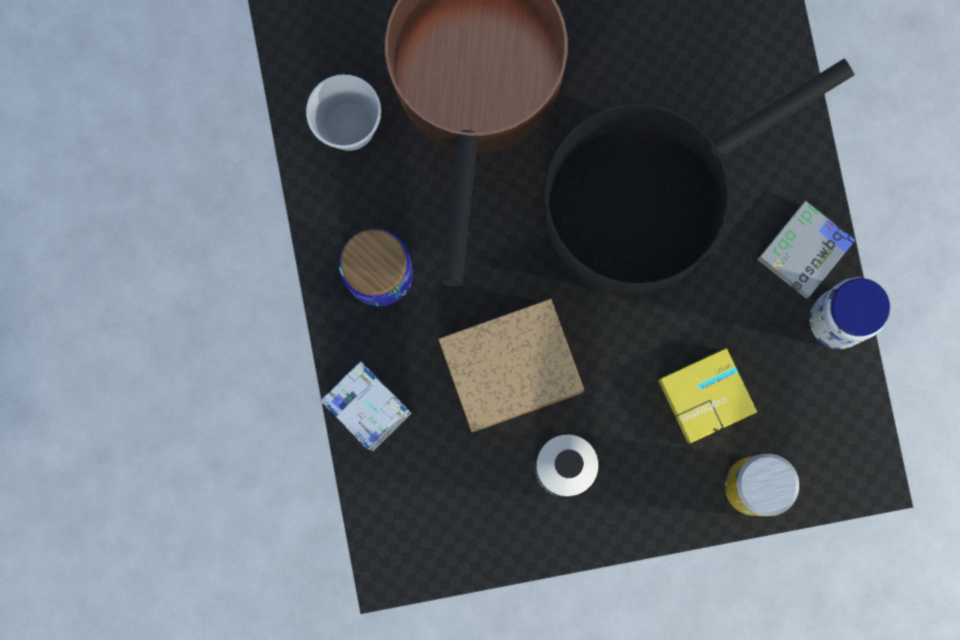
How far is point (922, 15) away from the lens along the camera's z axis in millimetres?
3075

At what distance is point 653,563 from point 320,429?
1.885 feet

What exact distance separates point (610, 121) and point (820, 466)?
45.4cm

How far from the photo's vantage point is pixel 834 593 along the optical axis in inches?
117.45

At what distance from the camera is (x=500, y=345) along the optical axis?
208.0 centimetres

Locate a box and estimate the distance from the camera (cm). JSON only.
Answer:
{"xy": [511, 365], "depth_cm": 207.7}

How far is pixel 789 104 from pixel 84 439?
4.788ft

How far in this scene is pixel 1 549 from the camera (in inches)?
118.57

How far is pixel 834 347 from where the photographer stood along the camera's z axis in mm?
2114

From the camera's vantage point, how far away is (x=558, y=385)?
81.67 inches

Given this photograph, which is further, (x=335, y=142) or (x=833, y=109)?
(x=833, y=109)

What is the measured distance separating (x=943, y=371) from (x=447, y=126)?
1.20 m

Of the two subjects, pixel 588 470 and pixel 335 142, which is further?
pixel 335 142

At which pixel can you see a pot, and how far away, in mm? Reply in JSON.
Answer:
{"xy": [474, 84], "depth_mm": 2162}

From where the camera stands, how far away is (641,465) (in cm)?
211.9

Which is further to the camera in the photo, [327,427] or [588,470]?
[327,427]

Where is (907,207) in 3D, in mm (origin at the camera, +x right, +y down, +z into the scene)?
(693, -182, 3043)

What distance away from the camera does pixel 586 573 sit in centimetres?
299.3

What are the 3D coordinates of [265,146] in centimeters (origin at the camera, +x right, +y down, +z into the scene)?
(-35.1, -28.4, 307.0)
